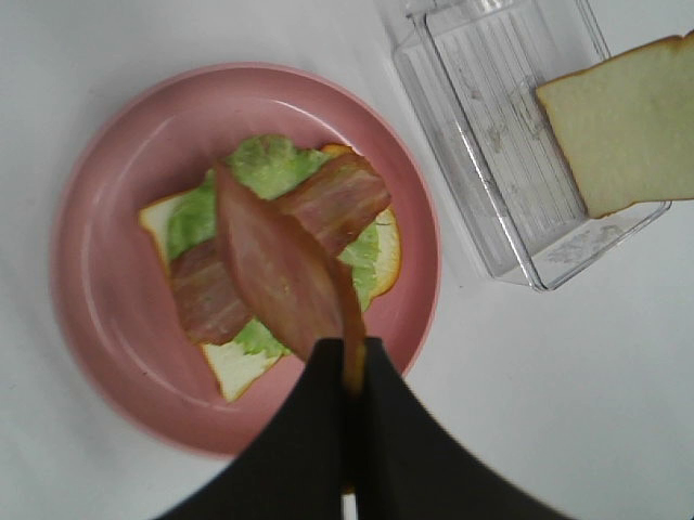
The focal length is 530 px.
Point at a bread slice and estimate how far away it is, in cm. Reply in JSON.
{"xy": [620, 114], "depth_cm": 35.3}
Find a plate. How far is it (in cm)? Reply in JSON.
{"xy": [114, 306], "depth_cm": 27.5}
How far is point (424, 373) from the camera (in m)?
0.347
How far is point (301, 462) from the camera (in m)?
0.072
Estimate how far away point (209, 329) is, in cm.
26.6
